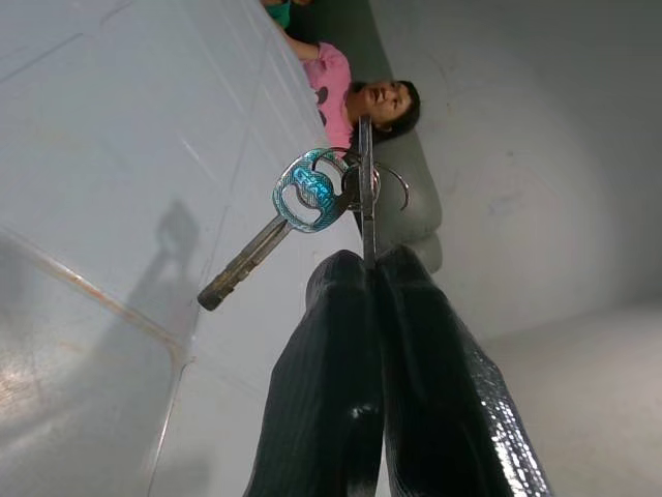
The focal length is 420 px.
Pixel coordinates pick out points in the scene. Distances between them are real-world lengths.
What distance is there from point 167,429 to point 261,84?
1.199ft

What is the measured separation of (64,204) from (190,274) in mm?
63

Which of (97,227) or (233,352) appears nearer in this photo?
(97,227)

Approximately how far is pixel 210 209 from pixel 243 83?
19.0 centimetres

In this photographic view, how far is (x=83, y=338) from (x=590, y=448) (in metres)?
1.081

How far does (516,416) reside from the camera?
0.064 meters

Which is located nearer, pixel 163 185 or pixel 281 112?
pixel 163 185

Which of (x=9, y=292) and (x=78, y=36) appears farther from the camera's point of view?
(x=78, y=36)

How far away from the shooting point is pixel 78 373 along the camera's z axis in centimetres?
12.2

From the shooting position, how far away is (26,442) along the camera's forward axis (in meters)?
0.103

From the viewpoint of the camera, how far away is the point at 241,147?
1.013 ft

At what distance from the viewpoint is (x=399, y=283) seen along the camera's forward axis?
7.8 centimetres

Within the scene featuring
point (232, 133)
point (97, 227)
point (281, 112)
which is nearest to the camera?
point (97, 227)

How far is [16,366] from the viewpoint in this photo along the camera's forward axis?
10.7 centimetres

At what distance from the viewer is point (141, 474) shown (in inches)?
5.03

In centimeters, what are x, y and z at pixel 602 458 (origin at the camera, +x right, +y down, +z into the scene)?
(56.5, 44.4, 86.2)

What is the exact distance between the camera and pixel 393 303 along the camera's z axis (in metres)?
0.073

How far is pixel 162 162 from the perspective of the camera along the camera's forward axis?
0.201 meters

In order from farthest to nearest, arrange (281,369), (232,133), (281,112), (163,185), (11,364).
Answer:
(281,112) > (232,133) > (163,185) > (11,364) > (281,369)

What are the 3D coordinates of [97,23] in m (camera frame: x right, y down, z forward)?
(-0.108, -0.103, 0.194)

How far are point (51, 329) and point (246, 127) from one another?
0.818 feet

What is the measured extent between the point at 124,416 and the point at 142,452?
0.013 m

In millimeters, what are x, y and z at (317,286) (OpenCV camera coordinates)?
(-3, 8, 84)
